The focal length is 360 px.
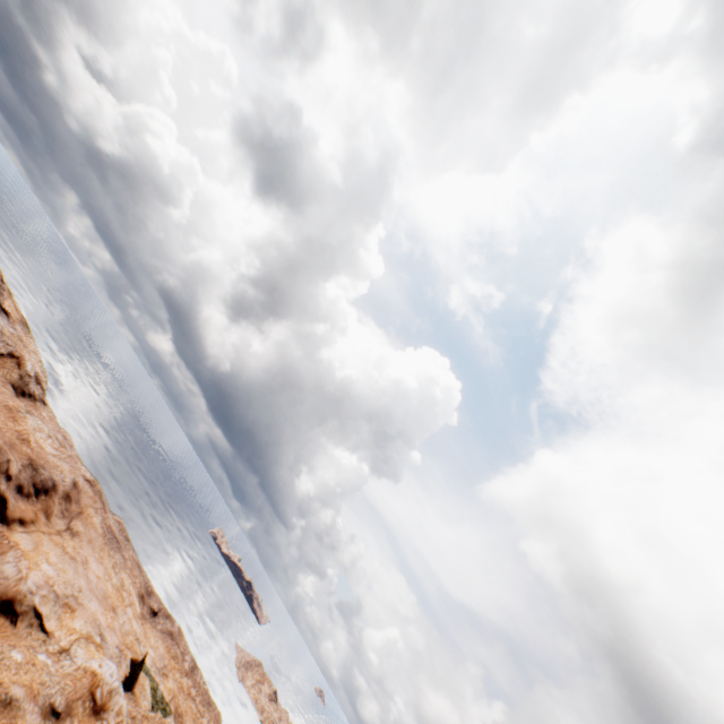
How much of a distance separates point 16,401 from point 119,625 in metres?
18.2

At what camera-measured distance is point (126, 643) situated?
27.1 meters

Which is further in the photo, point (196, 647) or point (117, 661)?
point (196, 647)

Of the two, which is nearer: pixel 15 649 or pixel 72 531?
pixel 15 649

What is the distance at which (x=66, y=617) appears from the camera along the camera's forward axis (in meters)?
21.6

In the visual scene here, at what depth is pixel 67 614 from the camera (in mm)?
21766

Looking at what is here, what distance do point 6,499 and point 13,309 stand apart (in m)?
19.2

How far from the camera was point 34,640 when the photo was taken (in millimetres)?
19141

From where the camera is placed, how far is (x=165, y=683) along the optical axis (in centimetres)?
3528

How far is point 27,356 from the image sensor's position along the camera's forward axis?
31.2 meters

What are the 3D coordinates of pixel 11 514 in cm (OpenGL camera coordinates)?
(-2002, -870, -2070)

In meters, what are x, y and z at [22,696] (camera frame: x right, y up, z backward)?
(-14.97, -14.72, -15.94)

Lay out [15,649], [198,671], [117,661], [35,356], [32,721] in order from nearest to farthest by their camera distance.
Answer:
1. [32,721]
2. [15,649]
3. [117,661]
4. [35,356]
5. [198,671]

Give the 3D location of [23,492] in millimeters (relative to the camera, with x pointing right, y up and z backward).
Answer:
(-20284, -7822, -21672)

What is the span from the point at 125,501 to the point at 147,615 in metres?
50.1

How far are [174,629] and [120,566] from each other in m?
15.3

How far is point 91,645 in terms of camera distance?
72.7ft

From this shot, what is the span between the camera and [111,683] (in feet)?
66.9

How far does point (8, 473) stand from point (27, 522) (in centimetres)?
417

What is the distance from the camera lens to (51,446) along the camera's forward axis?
94.8 ft

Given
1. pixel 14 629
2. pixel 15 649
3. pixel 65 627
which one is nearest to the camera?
pixel 15 649

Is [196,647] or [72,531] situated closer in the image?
[72,531]

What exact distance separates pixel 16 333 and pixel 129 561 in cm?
2390
